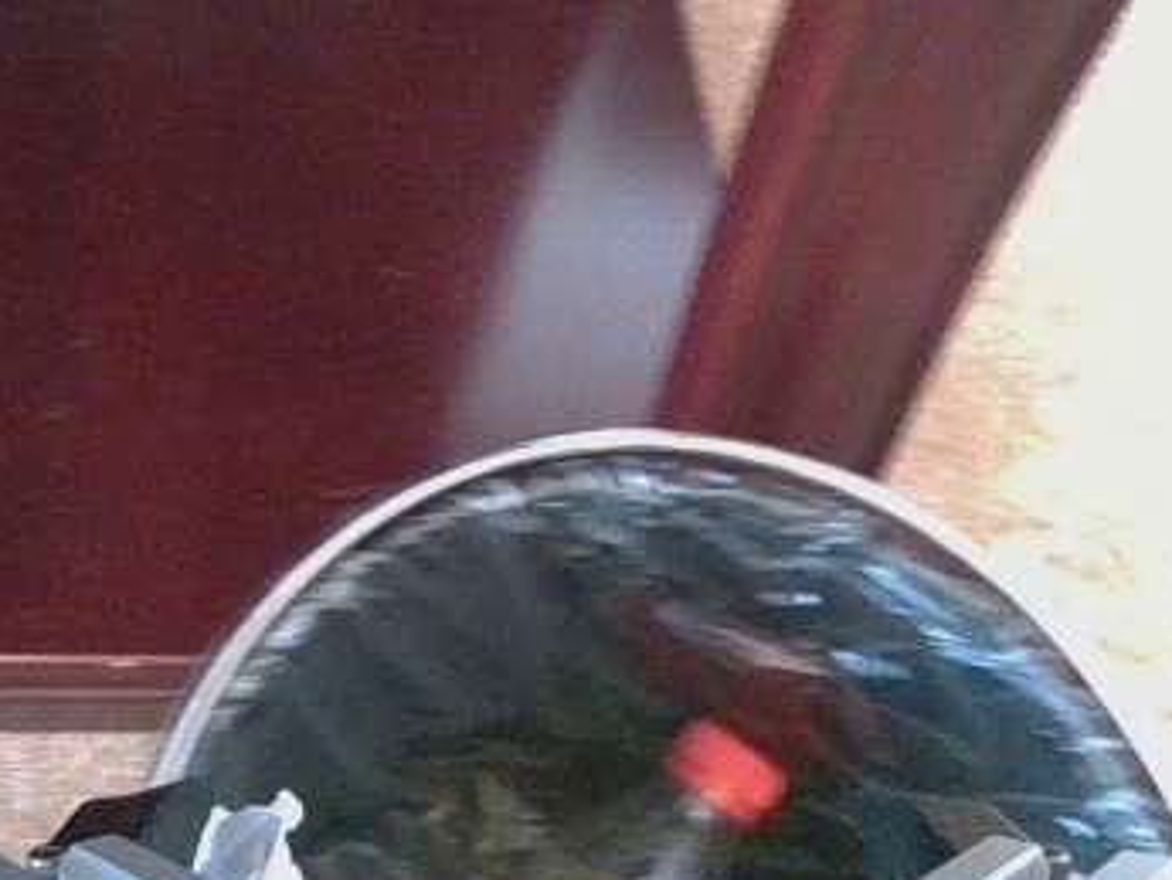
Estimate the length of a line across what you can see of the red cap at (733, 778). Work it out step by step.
True size ~ 3.7 cm
Endpoints: (679, 732), (770, 810)
Size in pixels = sqrt((770 - 679)**2 + (810 - 732)**2) = 120 px
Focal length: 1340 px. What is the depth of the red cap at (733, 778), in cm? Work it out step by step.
Distance from the camera = focal length * true size / size in pixels = 1340 * 3.7 / 120 = 41.3 cm
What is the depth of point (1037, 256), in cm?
72.4
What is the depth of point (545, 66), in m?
0.625
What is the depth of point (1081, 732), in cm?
29.5
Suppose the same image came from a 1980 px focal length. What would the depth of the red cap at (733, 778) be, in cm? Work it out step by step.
Distance from the camera = focal length * true size / size in pixels = 1980 * 3.7 / 120 = 61.0 cm
